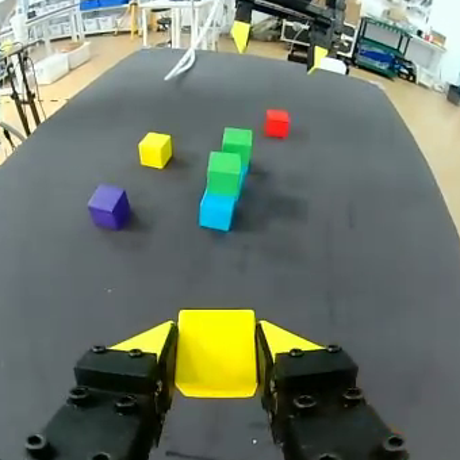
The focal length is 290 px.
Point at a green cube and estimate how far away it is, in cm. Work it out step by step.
Pixel: (225, 164)
Edges: (222, 193), (226, 153)
Size in the image = √((226 - 222)² + (193 - 153)²) = 40 px
Actual size ≈ 3.9 cm
Distance = focal length × actual size / size in the image = 290 × 3.9 / 40 = 28.3 cm
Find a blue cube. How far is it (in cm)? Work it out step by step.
Pixel: (215, 207)
Edges: (213, 229), (219, 194)
Size in the image = √((219 - 213)² + (229 - 194)²) = 36 px
Actual size ≈ 3.5 cm
Distance = focal length × actual size / size in the image = 290 × 3.5 / 36 = 28.2 cm
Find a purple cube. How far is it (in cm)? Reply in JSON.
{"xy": [107, 204], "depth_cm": 25.6}
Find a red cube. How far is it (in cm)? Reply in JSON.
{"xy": [276, 117], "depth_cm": 38.8}
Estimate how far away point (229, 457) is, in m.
0.151
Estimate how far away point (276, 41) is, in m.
3.460
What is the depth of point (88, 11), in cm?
325.7
